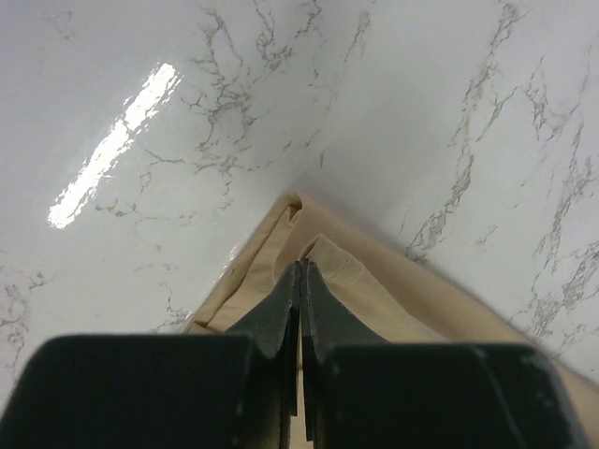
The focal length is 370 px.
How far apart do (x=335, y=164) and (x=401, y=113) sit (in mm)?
48

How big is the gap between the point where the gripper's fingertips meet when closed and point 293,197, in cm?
7.3

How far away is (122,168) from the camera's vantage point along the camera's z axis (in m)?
0.186

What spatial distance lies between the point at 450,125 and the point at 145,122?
0.171 m

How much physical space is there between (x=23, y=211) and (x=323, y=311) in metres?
0.175

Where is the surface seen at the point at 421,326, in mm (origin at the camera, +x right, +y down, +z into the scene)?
(78, 68, 245)

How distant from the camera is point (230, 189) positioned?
8.02 inches

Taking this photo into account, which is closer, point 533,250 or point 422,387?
point 422,387

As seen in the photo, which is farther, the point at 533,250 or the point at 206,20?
the point at 533,250

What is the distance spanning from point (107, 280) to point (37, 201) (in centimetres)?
5.4

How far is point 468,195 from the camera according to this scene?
9.53 inches

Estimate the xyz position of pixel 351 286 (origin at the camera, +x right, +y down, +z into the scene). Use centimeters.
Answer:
(2.6, 3.3, 20.2)

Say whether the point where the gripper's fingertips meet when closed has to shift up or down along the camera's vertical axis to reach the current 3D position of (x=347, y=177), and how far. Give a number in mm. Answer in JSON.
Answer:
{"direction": "up", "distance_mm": 47}

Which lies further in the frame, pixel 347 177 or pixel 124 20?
pixel 347 177

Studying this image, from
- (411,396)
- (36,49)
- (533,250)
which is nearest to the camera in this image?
(411,396)

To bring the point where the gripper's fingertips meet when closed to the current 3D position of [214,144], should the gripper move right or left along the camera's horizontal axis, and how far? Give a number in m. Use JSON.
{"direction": "left", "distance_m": 0.045}

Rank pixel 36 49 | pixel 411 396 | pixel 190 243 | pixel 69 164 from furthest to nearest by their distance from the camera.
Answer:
pixel 190 243 > pixel 69 164 > pixel 36 49 > pixel 411 396

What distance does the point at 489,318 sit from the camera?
27.7 centimetres

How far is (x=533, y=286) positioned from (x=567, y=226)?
0.053m

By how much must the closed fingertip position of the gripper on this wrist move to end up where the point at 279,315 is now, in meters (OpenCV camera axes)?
(-0.005, 0.003, -0.059)

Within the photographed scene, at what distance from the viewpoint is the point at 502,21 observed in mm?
201

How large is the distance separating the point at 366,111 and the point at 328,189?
0.049 m

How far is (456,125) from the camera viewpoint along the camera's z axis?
0.220 metres

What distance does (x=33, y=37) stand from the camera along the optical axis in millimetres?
157

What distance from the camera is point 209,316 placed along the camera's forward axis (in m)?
0.230

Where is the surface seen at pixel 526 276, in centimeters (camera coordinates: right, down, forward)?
(17.4, 4.0, 28.6)

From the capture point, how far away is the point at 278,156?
0.665 ft
